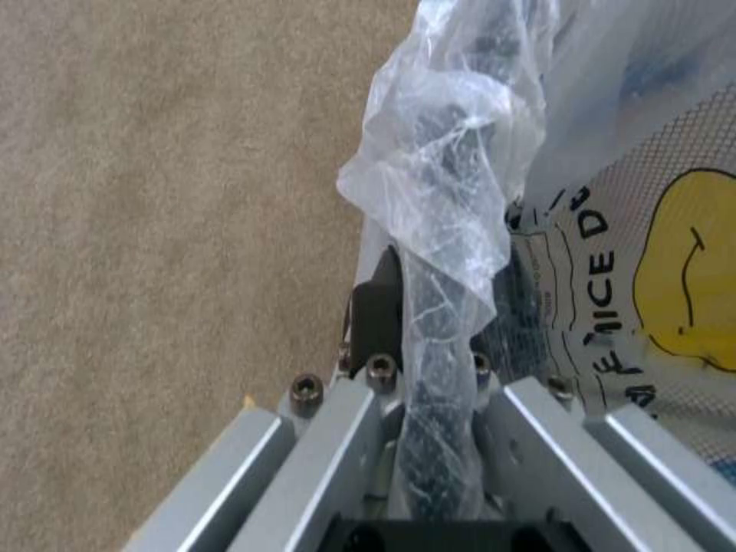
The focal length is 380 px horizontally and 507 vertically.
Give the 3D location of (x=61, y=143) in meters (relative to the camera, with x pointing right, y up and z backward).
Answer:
(-0.346, 0.115, -0.423)

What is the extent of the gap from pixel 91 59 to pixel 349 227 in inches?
13.97

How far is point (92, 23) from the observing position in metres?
0.466

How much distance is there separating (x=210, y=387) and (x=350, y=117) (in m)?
0.278

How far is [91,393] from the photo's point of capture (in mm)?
362

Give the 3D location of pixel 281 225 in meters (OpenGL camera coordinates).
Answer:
(-0.093, 0.045, -0.416)

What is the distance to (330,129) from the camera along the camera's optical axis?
0.448m

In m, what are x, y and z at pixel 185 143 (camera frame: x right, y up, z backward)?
(-0.208, 0.116, -0.429)

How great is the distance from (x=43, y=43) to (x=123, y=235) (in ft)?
0.771

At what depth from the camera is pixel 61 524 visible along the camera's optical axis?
13.23 inches

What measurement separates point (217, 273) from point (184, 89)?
183 mm

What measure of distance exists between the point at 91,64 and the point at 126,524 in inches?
15.71

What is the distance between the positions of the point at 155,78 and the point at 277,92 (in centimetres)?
14.7

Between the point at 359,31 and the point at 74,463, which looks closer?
the point at 74,463

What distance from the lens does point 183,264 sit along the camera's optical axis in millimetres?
397

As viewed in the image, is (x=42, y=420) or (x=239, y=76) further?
(x=239, y=76)

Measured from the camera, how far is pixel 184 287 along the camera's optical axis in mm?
392

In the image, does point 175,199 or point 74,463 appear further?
point 175,199

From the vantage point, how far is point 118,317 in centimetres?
38.0

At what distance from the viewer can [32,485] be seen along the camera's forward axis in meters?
0.341

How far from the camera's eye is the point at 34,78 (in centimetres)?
44.6
